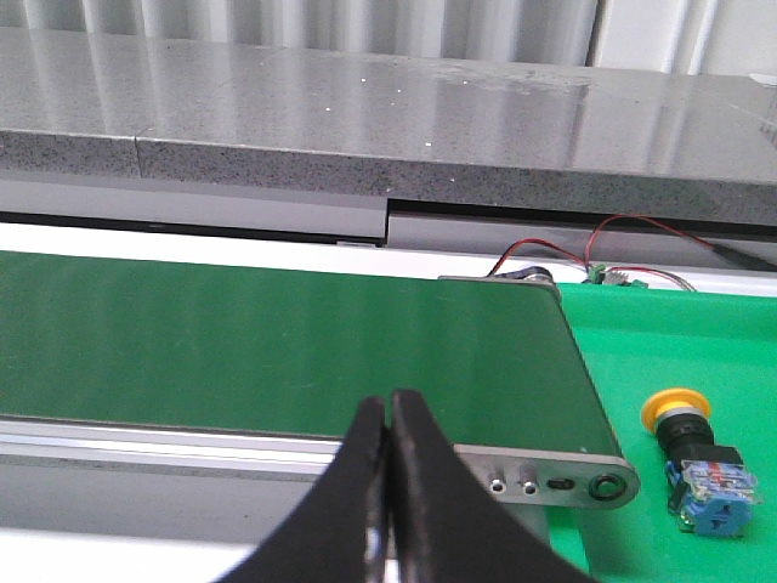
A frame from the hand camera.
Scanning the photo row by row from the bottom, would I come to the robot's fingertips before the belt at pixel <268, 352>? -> Yes.
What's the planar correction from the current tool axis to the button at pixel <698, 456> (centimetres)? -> Move the gripper 15.3 cm to the right and 11.6 cm down.
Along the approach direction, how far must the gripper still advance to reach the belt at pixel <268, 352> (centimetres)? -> Approximately 17.8 cm.
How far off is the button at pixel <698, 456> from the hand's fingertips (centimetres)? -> 24.2 cm, roughly.
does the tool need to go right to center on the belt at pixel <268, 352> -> no
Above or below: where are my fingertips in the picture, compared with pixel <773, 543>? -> In the picture, the fingertips are above pixel <773, 543>.
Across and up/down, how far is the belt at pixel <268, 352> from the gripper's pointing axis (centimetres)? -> In the gripper frame, pointing the fingers straight at the belt at pixel <268, 352> calls for a shift of 6.2 cm to the left and 7.3 cm down.
